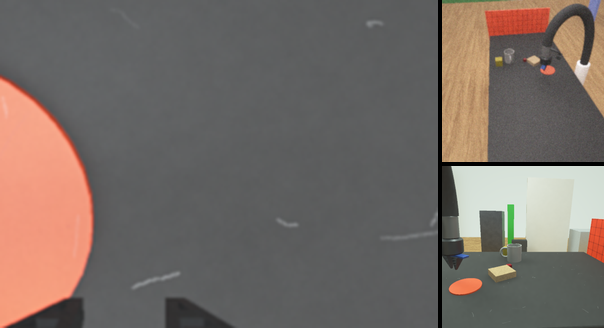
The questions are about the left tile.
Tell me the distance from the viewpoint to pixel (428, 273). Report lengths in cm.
Roughly 18.7 cm.
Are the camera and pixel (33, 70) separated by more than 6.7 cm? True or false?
true
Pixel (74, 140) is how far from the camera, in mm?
Roughly 163 mm from the viewpoint.
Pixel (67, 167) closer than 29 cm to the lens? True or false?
true
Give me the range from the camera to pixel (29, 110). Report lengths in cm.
15.5 cm or so.
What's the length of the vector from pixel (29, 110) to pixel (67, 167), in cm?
Straight line: 2.0 cm.
